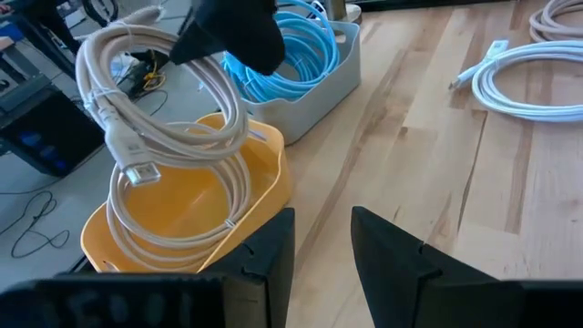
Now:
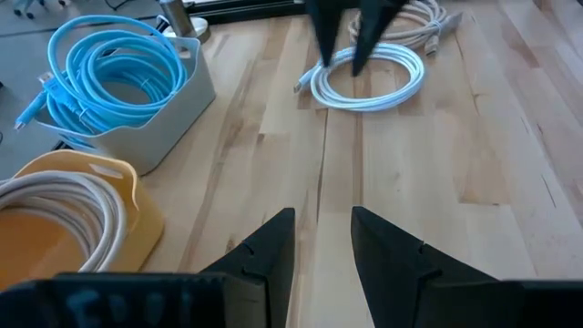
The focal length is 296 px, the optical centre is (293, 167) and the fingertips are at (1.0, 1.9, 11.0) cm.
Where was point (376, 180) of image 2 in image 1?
[543, 203]
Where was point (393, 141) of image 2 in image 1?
[574, 162]
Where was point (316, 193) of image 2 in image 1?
[461, 200]
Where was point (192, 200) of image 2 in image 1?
[326, 179]
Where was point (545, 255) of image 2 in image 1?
out of view
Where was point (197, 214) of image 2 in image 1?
[329, 193]
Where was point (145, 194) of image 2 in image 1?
[285, 163]
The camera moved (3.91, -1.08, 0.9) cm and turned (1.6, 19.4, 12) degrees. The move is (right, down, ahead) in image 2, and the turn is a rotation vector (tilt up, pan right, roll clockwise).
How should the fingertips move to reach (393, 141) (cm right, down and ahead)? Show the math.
Same point in image 1: (574, 162)
Lens distortion: small, but the shift is too small to rely on once the turn is undone
Estimated depth ~ 33.7 cm
Right of the camera = (x - centre x) * depth / focal length = (393 - 293) * 33.7 / 296 = 11.4 cm
Down from the camera = (y - centre y) * depth / focal length = (141 - 167) * 33.7 / 296 = -3.0 cm
Offset = (right, down, depth) - fingertips = (11.4, -3.0, 33.7) - (1.0, 1.9, 11.0) = (10.4, -4.9, 22.7) cm
Between the fingers? no
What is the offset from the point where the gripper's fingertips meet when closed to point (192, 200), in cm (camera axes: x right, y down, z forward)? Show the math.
Same point in image 1: (326, 179)
Lens distortion: small
With the camera's turn undone = (326, 179) rotated by (-1.6, -19.4, -12) degrees = (228, 191)
Shift in x = 228 - 192 = 36 px
Pixels from centre = 228 - 293 = -65 px
Depth = (focal length * move right - pixels from centre * move ahead) / shift = (296 * 3.91 - (-65) * 0.9) / 36 = (1157.36 - (-58.5)) / 36 = 1215.86 / 36 = 33.8 cm
Right of the camera = (x - centre x) * depth / focal length = (192 - 293) * 33.8 / 296 = -11.5 cm
Down from the camera = (y - centre y) * depth / focal length = (200 - 167) * 33.8 / 296 = 3.8 cm
Offset = (right, down, depth) - fingertips = (-11.5, 3.8, 33.8) - (1.0, 1.9, 11.0) = (-12.5, 1.9, 22.8) cm
Between the fingers? no
